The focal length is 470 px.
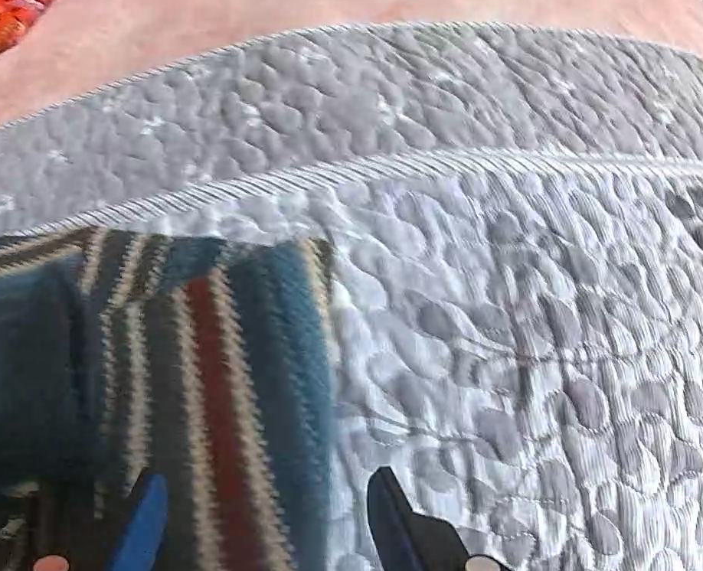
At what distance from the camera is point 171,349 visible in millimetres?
200

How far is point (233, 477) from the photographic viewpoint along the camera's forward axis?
16.9cm

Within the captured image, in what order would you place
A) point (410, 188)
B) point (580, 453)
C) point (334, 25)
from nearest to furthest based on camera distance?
point (580, 453), point (410, 188), point (334, 25)

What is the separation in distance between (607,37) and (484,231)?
26.5cm

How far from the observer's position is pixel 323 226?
9.61 inches

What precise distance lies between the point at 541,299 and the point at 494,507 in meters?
0.10

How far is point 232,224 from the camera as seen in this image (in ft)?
0.83

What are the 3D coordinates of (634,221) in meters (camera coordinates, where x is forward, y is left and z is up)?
(0.232, -0.162, 0.042)

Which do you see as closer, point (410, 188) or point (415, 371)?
point (415, 371)

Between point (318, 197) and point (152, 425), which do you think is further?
point (318, 197)

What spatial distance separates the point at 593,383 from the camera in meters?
0.19

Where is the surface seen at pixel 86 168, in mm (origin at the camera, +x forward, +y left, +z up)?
(299, 187, 94)

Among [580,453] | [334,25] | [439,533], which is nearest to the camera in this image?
[439,533]

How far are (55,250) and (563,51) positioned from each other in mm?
386

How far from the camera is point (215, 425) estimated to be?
180 mm

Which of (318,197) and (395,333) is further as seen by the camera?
(318,197)

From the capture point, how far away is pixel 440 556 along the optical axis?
7.7 centimetres

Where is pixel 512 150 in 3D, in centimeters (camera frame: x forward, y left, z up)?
(25.9, -9.6, 8.1)

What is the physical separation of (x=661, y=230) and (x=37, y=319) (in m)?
0.35

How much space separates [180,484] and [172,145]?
22.2cm

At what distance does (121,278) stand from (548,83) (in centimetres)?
30.3

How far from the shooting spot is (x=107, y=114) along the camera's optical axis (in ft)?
1.07

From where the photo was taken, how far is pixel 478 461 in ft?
0.60
